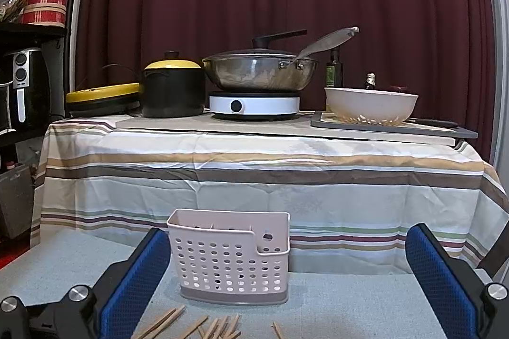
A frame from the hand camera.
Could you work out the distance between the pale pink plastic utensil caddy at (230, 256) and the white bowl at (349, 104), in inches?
16.4 inches.
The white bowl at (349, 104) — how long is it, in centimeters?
21.0 centimeters.
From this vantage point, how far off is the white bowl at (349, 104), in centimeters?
64.2 centimeters.
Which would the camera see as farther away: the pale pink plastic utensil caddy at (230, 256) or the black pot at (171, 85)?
The black pot.
